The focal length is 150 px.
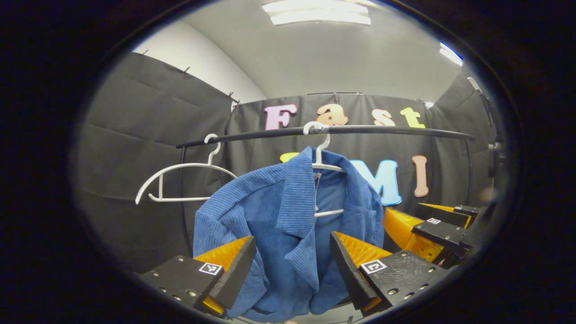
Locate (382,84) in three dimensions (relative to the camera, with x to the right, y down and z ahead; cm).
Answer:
(160.1, -152.6, 166.2)

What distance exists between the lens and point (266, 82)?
2222 mm

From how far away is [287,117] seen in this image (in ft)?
3.52

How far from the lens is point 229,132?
1.15m

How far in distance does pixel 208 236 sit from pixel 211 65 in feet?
6.62

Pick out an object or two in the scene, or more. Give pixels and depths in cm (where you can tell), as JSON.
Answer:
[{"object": "blue corduroy jacket", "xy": [288, 225], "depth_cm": 18.0}, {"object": "black rail", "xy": [360, 130], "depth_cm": 25.6}, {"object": "white hanger", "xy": [318, 153]}]

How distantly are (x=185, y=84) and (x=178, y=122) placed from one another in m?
0.40

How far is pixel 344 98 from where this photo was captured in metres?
1.00

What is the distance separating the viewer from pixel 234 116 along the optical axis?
1215mm

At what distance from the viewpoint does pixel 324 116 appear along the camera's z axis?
1.00m

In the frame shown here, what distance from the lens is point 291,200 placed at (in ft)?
0.63

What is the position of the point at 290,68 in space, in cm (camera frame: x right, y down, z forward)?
(4.3, -174.7, 182.8)

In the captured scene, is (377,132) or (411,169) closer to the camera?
(377,132)

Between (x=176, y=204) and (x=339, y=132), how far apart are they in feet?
3.29

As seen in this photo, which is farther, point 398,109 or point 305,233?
point 398,109

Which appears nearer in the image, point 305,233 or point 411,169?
point 305,233

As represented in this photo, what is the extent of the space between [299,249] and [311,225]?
47 millimetres

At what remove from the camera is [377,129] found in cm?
24.5
